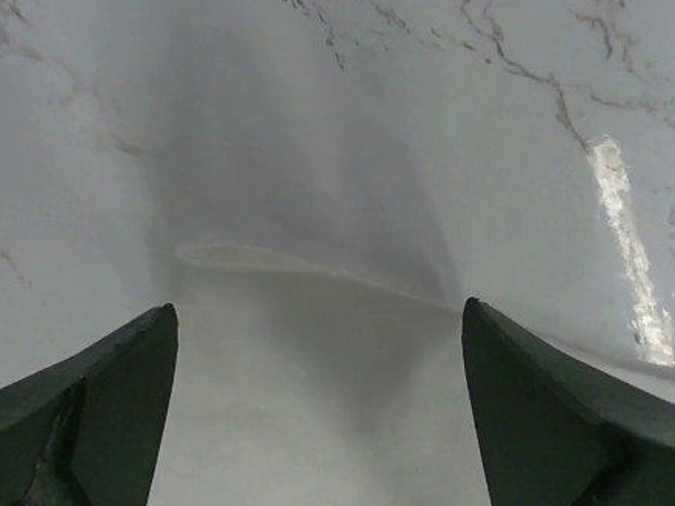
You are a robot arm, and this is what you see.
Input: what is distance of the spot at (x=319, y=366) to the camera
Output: 16.9 centimetres
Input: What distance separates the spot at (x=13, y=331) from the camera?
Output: 17.4 centimetres
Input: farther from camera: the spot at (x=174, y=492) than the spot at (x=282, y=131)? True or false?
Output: true
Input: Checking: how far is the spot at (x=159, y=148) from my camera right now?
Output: 15.4 centimetres
